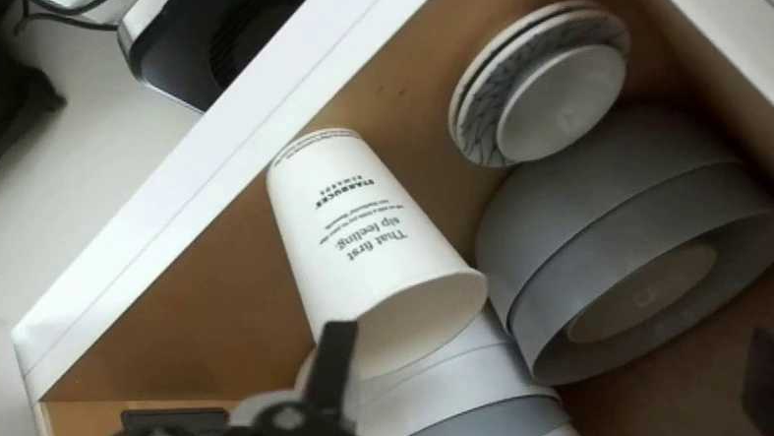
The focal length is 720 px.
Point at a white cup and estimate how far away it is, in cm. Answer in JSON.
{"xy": [384, 274], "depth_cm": 27.4}
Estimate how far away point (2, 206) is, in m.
1.129
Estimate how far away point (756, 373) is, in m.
0.157
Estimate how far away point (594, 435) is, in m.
0.564
